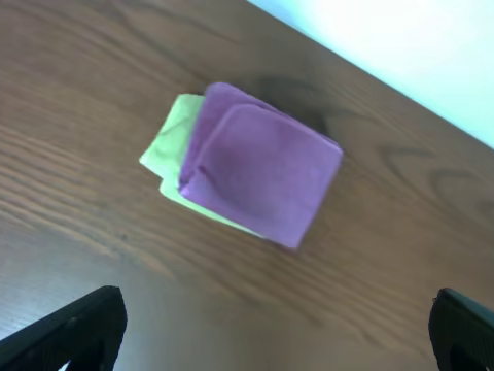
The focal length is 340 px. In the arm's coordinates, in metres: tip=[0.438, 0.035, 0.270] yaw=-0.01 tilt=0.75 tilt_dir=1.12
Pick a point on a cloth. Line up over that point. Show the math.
Cloth: at (261, 163)
Going straight down, the gripper lands at: (173, 269)
Offset right in the image ≈ 0.069 m
Offset up in the image ≈ 0.103 m
Image right, in the arm's axes = (cos(yaw), sin(yaw)) = (cos(-0.01), sin(-0.01)) = (1.000, -0.010)
Image up, in the arm's axes = (-sin(yaw), cos(yaw)) = (0.010, 1.000)
Move = offset right × image right + offset up × image up = 0.069 × (1.000, -0.010) + 0.103 × (0.010, 1.000) = (0.070, 0.102) m
Target = tip + move = (0.438, 0.035) + (0.070, 0.102) = (0.508, 0.137) m
Length of the move = √(0.070² + 0.102²) = 0.124 m
Already lined up (within 0.02 m)? 0.124 ≥ 0.02, so no
